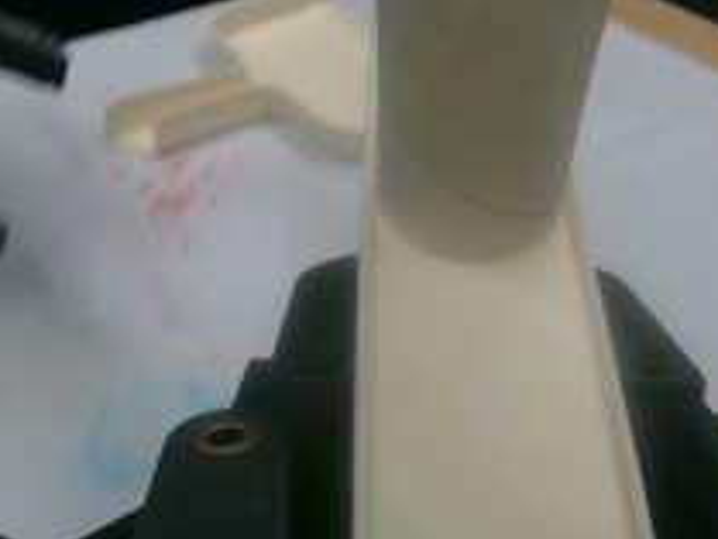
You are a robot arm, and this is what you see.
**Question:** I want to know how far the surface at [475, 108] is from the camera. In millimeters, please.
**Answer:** About 84 millimetres.

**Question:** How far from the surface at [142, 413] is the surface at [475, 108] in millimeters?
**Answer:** About 215 millimetres.

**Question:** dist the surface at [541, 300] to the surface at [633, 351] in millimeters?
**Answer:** About 12 millimetres.

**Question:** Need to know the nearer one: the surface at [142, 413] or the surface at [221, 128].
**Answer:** The surface at [142, 413].

